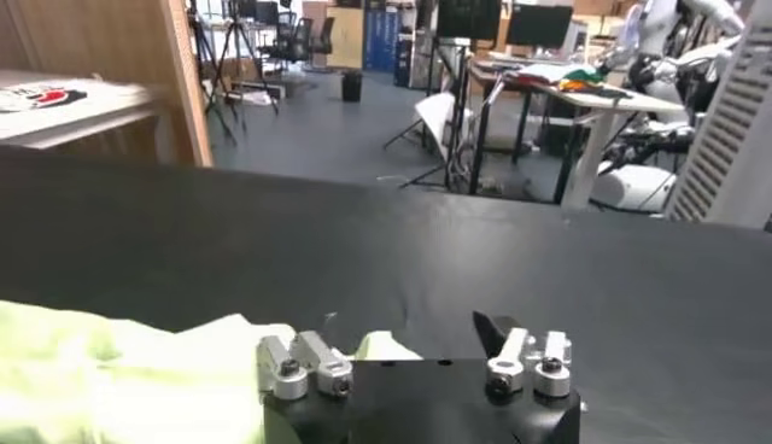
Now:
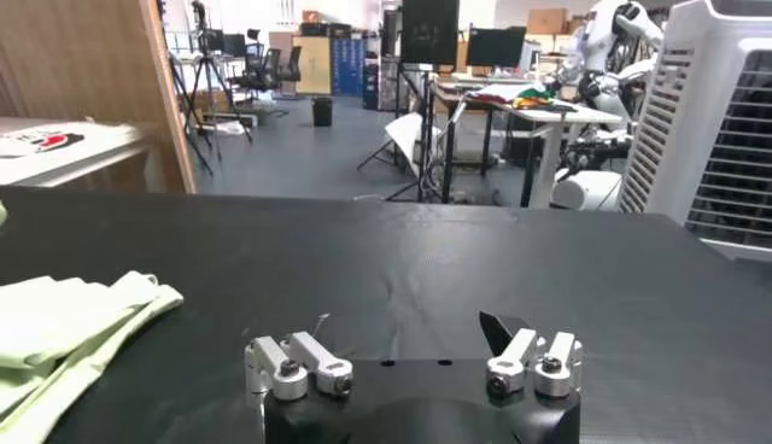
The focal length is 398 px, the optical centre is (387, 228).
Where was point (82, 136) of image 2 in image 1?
[85, 94]
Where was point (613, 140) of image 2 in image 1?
[672, 132]
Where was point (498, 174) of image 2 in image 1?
[531, 162]
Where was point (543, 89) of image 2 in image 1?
[593, 72]
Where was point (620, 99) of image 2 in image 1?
[676, 88]
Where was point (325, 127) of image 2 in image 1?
[353, 102]
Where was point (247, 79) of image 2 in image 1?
[278, 48]
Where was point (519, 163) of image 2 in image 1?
[555, 152]
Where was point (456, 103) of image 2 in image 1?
[493, 82]
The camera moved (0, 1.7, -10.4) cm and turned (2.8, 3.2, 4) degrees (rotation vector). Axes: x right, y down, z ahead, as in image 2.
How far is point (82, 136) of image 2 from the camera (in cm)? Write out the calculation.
Same point in image 1: (85, 94)
Lens distortion: small
Corrected for the turn = (85, 94) rotated by (-2.8, -3.2, -4) degrees = (45, 132)
Shift in x = 45 − 82 = -37 px
Pixels from centre = 45 − 387 = -342 px
Depth = (focal length × move right − pixels from centre × move ahead) ÷ shift = (398 × 0 − (-342) × (-10.4)) ÷ (-37) = (0 − 3556.8) ÷ (-37) = -3556.8 ÷ (-37) = 96.1 cm
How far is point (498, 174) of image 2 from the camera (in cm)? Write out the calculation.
Same point in image 1: (531, 162)
Lens distortion: small
Corrected for the turn = (531, 162) rotated by (-2.8, -3.2, -4) degrees = (501, 174)
Shift in x = 501 − 498 = 3 px, too small to triangulate
Depth by eye ≈ 344.7 cm
